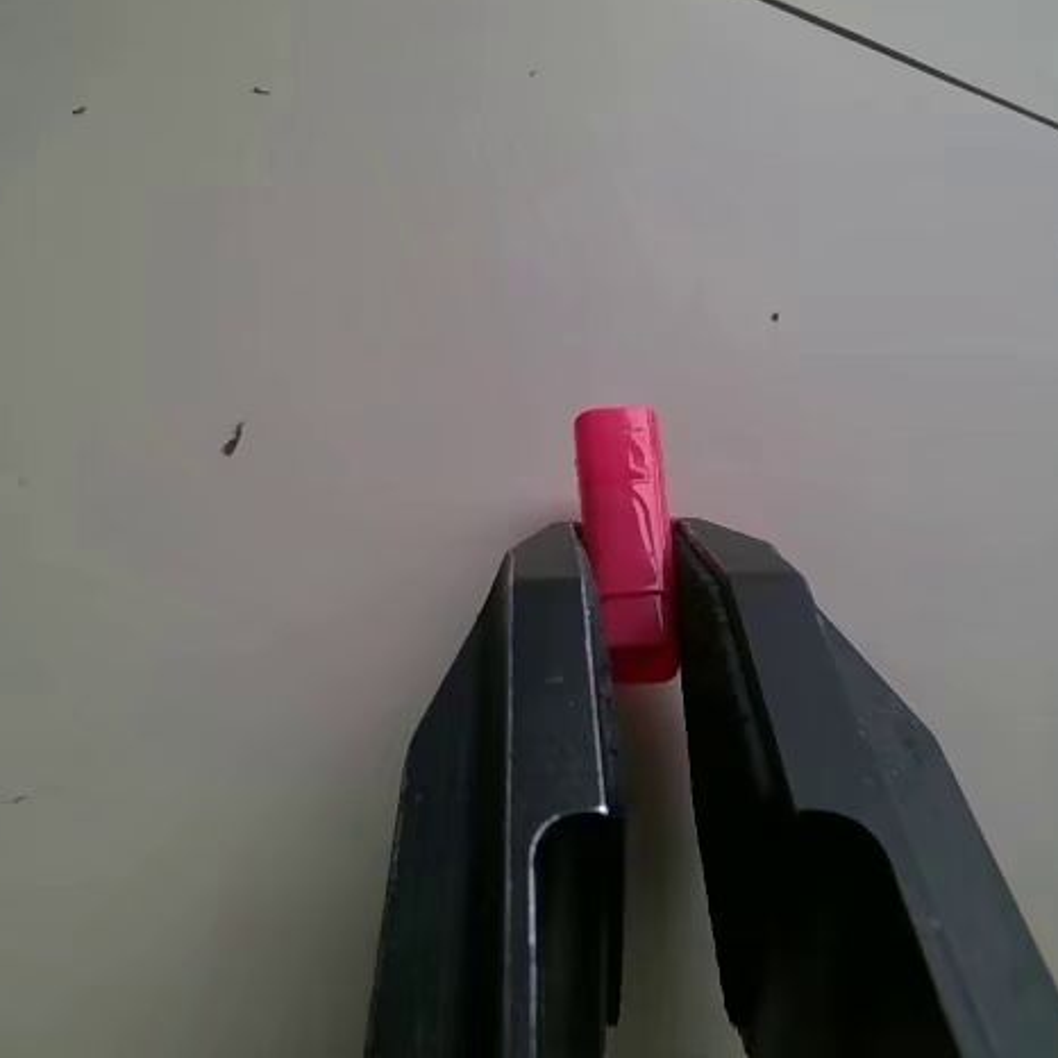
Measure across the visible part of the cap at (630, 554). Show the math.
Real size ≈ 3.1 cm
Opposite edges: (614, 407), (645, 683)
Size in pixels = sqrt((645 - 614)^2 + (683 - 407)^2) = 278 px
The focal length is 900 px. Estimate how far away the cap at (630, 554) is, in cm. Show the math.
Depth = focal length * real size / size in pixels = 900 * 3.1 / 278 = 10.0 cm
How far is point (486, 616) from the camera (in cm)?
7.7
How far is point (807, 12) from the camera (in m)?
0.187
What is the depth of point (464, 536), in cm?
11.7
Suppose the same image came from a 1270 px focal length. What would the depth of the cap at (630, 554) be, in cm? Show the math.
Depth = focal length * real size / size in pixels = 1270 * 3.1 / 278 = 14.2 cm
